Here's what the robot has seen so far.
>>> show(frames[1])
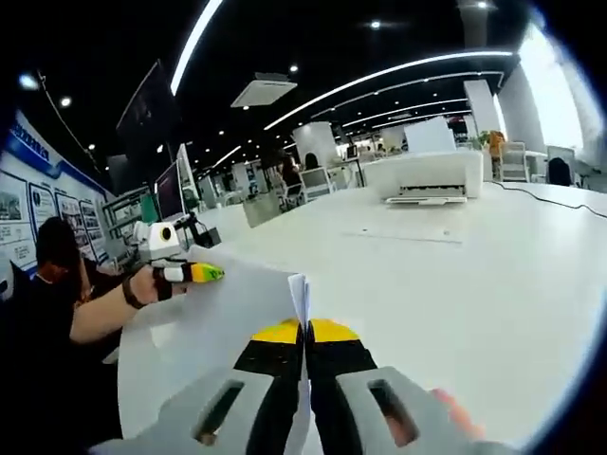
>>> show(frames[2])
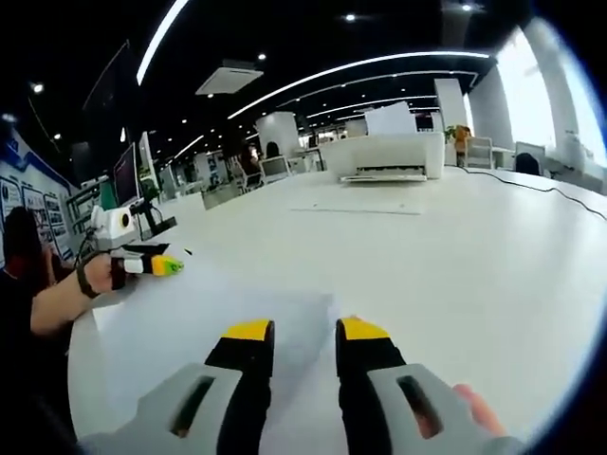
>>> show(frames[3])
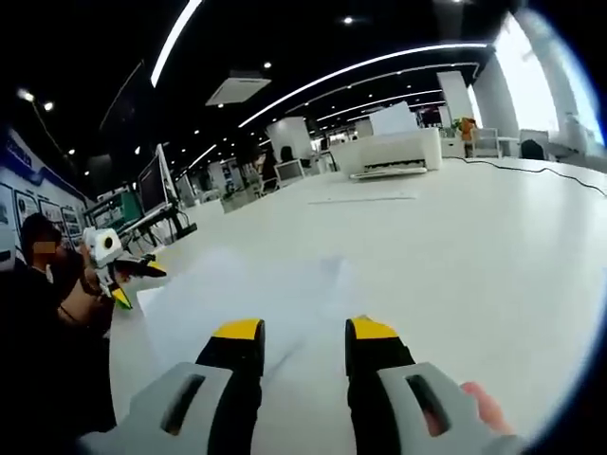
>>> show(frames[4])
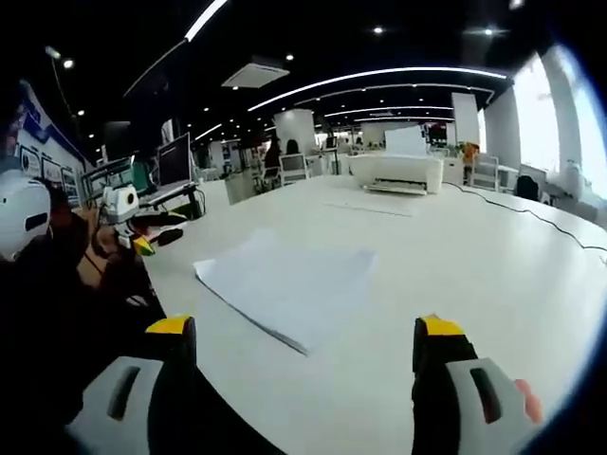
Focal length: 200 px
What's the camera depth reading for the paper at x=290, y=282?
Approx. 12.4 in
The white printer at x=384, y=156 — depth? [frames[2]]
Approx. 22.9 in
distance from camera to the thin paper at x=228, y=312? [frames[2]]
Approx. 7.0 in
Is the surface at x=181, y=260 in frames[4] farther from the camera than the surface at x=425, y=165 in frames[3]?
No
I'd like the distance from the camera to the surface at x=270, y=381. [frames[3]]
Approx. 4.4 in
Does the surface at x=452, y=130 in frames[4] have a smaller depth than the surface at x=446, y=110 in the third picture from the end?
No
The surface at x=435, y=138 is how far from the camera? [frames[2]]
Approx. 16.6 in
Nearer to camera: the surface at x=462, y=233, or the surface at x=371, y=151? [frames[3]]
The surface at x=462, y=233
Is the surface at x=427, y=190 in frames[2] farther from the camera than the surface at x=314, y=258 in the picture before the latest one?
Yes
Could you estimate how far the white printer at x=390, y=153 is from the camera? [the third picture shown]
Approx. 25.2 in
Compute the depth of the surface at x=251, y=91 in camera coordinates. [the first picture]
Approx. 104.3 in
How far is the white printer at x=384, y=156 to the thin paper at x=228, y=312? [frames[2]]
Approx. 24.3 in
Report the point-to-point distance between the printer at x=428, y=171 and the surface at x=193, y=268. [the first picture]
Approx. 26.5 in
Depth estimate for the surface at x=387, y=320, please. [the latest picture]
Approx. 8.4 in
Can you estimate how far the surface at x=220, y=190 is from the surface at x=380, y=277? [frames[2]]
Approx. 225.8 in
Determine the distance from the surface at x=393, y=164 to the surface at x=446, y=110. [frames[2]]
Approx. 208.4 in
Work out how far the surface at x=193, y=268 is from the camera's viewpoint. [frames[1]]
Approx. 10.4 in
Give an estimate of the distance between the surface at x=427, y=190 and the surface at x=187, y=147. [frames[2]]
Approx. 237.0 in
